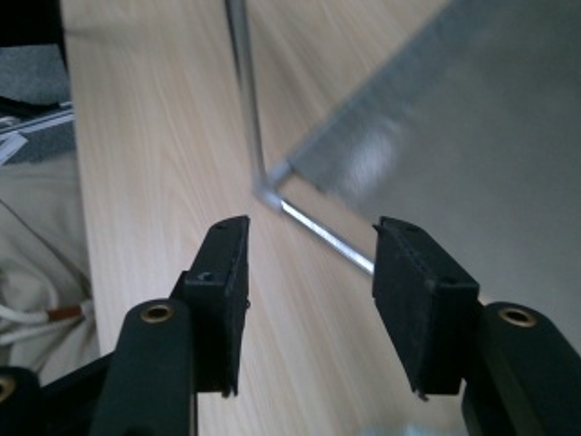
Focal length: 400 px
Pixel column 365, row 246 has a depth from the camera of 267 mm.
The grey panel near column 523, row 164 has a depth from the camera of 291 mm.
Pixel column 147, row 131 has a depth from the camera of 331 mm.
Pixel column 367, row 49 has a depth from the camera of 364 mm.
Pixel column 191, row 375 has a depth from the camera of 56 mm.
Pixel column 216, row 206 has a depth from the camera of 290 mm.
